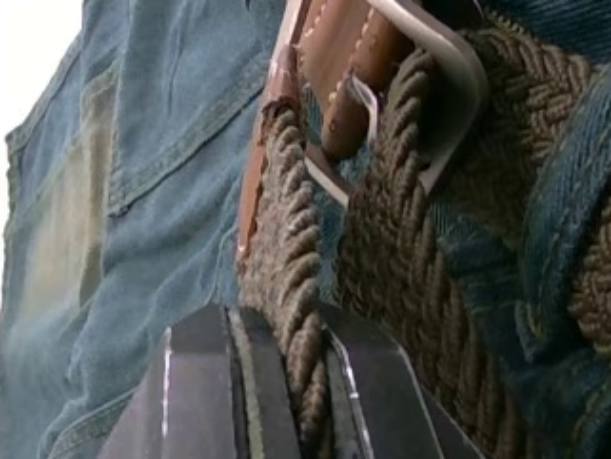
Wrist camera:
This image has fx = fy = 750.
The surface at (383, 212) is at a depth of ten centimetres.
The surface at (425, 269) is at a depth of ten centimetres.
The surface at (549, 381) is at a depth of twelve centimetres.
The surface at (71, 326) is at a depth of thirty-eight centimetres.
